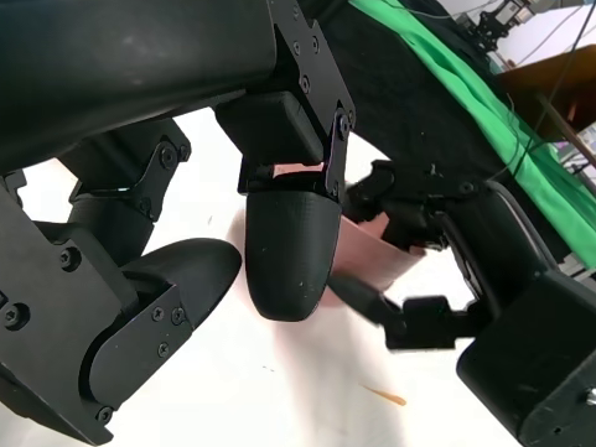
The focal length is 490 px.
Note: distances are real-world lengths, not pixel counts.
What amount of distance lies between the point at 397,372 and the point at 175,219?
0.688 feet

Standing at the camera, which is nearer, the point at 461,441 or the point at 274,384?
the point at 274,384

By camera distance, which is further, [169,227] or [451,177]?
[169,227]

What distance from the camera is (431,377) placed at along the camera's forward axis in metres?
0.421

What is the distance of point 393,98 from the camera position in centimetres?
90.6

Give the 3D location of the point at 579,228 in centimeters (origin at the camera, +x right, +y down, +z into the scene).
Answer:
(57.1, 0.9, 100.9)

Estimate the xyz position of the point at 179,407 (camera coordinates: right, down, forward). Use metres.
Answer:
(-0.059, 0.091, 0.243)

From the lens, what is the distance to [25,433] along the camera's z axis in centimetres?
19.1

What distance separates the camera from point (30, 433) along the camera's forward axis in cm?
19.2

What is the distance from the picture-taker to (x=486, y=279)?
0.238m

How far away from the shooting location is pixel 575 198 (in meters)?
1.098

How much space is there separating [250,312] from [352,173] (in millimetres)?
305

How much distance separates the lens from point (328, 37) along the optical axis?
0.856 m

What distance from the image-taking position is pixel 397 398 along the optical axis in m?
0.371

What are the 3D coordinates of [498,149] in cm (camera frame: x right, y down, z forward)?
(38.0, -14.2, 93.4)

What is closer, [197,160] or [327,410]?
[327,410]

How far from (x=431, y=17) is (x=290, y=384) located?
3.453 feet

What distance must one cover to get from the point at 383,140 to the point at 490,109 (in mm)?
222

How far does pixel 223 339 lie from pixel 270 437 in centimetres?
5.9

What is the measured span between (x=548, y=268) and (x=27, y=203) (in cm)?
25.8

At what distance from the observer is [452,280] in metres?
0.584

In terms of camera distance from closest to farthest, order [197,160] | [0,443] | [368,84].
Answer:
[0,443], [197,160], [368,84]

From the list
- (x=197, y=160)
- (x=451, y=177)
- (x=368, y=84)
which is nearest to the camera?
(x=451, y=177)
